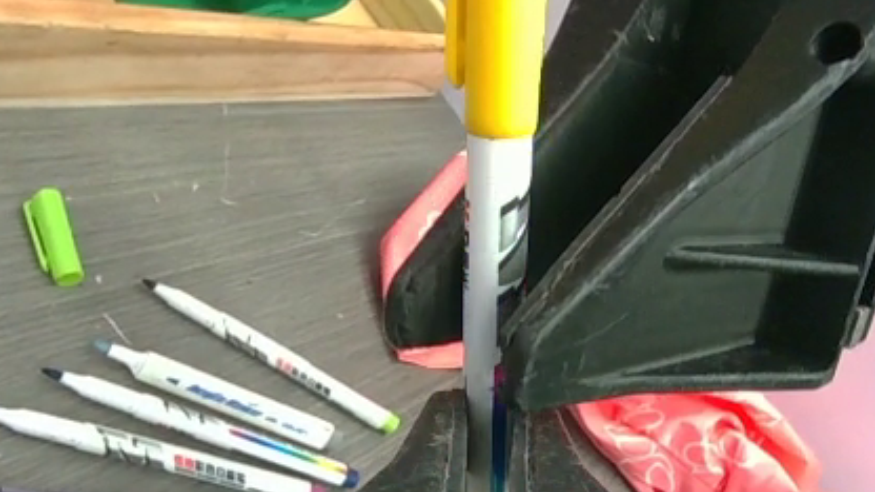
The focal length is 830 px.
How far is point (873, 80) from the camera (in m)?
0.148
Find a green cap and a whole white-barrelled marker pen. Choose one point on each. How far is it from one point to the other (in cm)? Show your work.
Green cap: at (47, 215), depth ≈ 32.9 cm
Whole white-barrelled marker pen: at (154, 371), depth ≈ 32.6 cm
Offset across the image ≈ 7.7 cm
Depth offset = 32.9 - 32.6 = 0.3 cm
Straight-line distance = √(offset across the image² + depth offset²) = √(7.7² + 0.3²) = 7.7 cm
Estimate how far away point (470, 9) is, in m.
0.113
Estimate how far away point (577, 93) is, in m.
0.151
